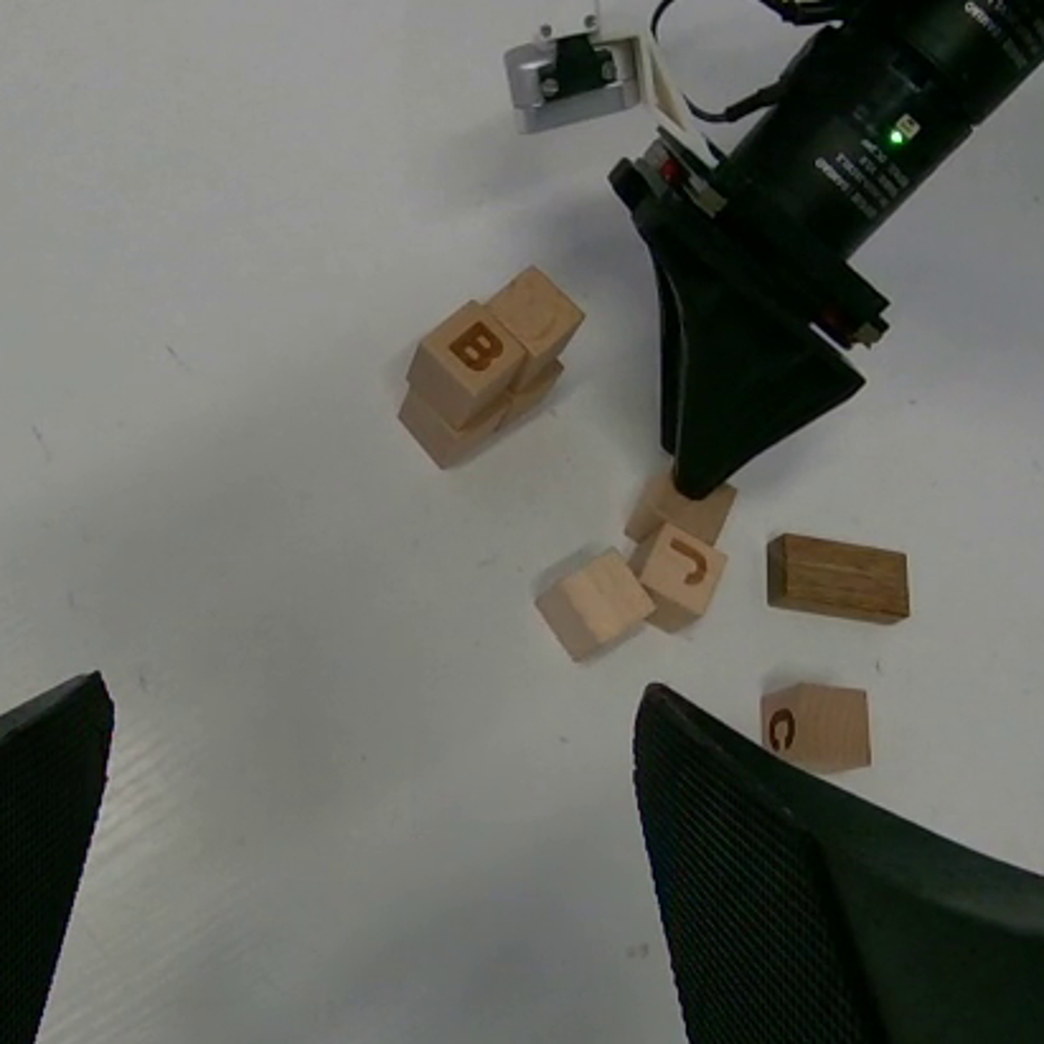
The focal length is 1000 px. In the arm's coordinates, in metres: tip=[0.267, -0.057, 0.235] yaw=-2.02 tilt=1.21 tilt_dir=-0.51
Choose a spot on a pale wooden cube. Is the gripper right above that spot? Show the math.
Pale wooden cube: pixel (598, 603)
Where the gripper would land: (287, 827)
Gap right in the picture ~ 0.113 m
Gap up in the picture ~ 0.084 m
Picture right, in the arm's axes = (cos(yaw), sin(yaw)) = (cos(-2.02), sin(-2.02)) = (-0.434, -0.901)
Picture up, in the arm's axes = (-sin(yaw), cos(yaw)) = (0.901, -0.434)
Move = gap right * picture right + gap up * picture up = 0.113 * (-0.434, -0.901) + 0.084 * (0.901, -0.434) = (0.027, -0.138) m
New position = tip + move = (0.267, -0.057) + (0.027, -0.138) = (0.294, -0.195) m
Length of the move = sqrt(0.027**2 + (-0.138)**2) = 0.141 m
Lined up (within 0.02 m)? 0.141 >= 0.02, so no
